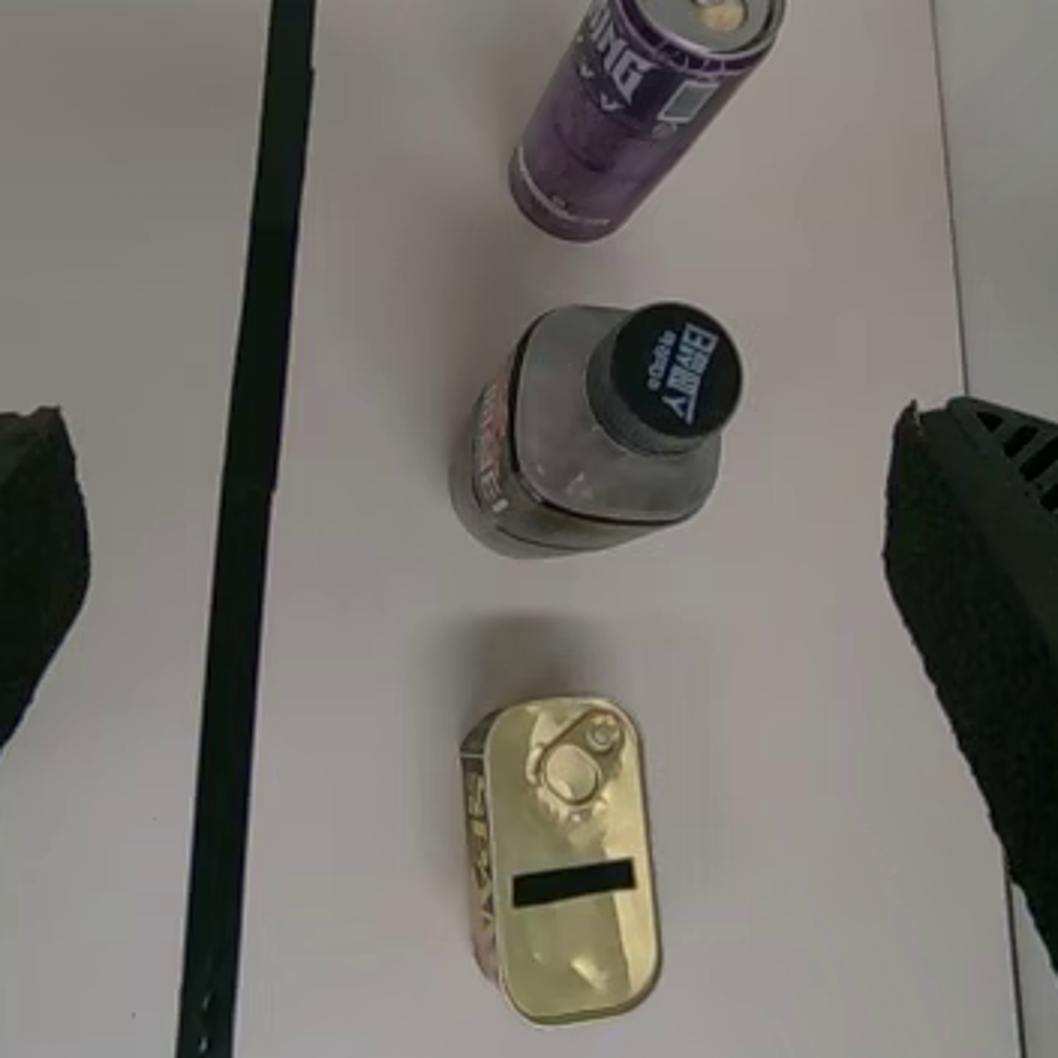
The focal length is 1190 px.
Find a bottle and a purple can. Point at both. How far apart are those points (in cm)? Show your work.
Bottle: at (590, 452), depth ≈ 33.7 cm
Purple can: at (683, 19), depth ≈ 36.9 cm
Difference across the image ≈ 13.6 cm
Depth difference = 36.9 - 33.7 = 3.2 cm
Total distance = √(difference across the image² + depth difference²) = √(13.6² + 3.2²) = 14.0 cm
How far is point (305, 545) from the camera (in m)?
0.436
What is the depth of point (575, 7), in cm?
53.8
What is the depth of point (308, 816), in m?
0.410
